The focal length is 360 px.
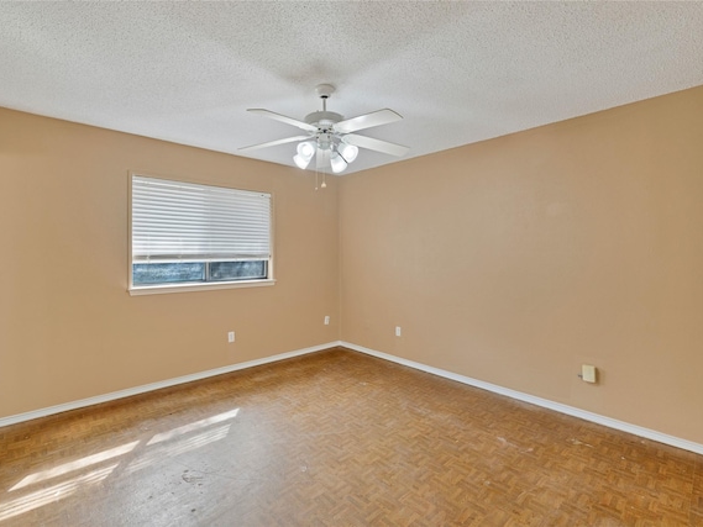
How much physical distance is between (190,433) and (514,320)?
2.93 meters

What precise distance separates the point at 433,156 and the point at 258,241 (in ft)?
7.35

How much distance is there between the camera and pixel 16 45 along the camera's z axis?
1924 millimetres

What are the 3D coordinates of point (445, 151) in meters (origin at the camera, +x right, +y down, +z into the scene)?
(1.01, -1.21, 3.96)

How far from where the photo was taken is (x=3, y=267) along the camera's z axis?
272cm

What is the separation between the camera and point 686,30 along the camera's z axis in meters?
1.90

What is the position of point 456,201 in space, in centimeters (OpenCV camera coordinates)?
(111, -65, 390)

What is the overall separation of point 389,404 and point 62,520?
92.3 inches

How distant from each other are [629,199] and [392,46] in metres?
2.14

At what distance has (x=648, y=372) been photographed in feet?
8.99

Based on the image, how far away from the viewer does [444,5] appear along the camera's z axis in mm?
1684

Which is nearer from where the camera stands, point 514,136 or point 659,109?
point 659,109

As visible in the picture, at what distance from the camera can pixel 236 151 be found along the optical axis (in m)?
3.90

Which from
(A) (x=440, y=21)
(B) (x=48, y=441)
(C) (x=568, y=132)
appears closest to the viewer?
(A) (x=440, y=21)

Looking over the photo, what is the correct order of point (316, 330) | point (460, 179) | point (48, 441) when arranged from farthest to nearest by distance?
point (316, 330) → point (460, 179) → point (48, 441)

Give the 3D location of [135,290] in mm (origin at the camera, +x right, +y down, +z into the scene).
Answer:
(-2049, 257, 3387)

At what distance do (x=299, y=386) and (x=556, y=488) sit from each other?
2.29 m

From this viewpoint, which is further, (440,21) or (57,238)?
(57,238)

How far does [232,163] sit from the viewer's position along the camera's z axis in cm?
408

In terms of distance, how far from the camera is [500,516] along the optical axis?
1914 millimetres

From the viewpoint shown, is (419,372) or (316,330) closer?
(419,372)

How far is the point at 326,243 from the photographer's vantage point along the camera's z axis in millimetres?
5069

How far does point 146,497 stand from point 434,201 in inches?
140
